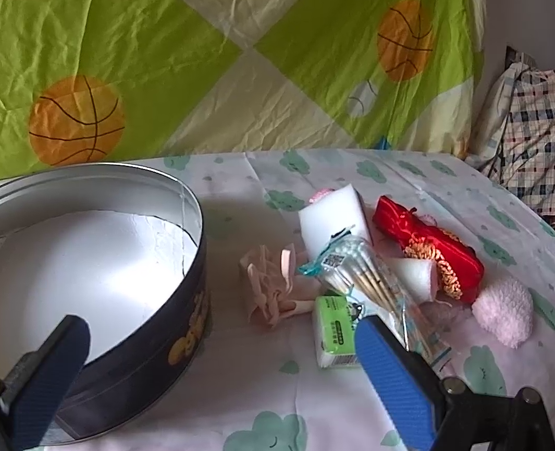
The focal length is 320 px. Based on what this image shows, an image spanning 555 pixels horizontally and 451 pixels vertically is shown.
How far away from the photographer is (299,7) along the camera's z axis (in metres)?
0.381

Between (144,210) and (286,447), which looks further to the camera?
(144,210)

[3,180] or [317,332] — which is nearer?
[317,332]

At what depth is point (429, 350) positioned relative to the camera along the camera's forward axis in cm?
18.0

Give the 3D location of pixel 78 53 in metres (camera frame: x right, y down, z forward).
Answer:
(-0.242, -0.223, 0.303)

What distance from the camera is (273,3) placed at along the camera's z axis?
1.193 feet

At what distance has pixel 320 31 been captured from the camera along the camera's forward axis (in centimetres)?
42.8

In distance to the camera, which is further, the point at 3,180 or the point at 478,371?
the point at 3,180

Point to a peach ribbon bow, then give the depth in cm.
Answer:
(272, 288), 22.0 cm

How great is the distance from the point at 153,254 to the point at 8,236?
0.599 feet

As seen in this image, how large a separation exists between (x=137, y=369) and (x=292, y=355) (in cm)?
10.7

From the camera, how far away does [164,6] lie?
314 mm

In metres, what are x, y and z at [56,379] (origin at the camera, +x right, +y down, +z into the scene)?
(-0.061, 0.045, 0.067)

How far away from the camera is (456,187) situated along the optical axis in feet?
1.589

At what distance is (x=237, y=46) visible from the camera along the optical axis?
39.0 centimetres

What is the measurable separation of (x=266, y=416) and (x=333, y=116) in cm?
47.2

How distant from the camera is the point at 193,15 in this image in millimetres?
337

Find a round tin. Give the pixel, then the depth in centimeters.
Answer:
(59, 278), 23.0 centimeters

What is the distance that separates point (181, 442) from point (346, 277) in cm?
14.1

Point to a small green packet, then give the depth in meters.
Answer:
(335,330), 0.199 meters
